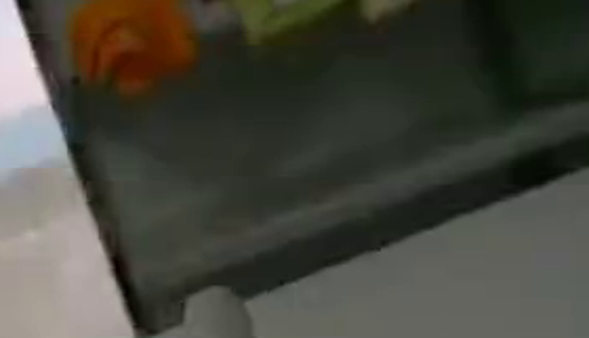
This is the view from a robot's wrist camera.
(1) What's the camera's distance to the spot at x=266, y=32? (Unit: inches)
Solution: roughly 44 in
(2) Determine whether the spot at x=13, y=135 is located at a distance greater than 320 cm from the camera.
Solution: no
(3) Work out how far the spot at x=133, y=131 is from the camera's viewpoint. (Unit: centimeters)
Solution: roughly 142 cm
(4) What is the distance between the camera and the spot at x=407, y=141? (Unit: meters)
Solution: roughly 1.48 m
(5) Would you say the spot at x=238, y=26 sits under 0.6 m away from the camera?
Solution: no
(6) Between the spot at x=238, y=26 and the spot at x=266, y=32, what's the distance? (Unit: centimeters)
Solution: roughly 5 cm
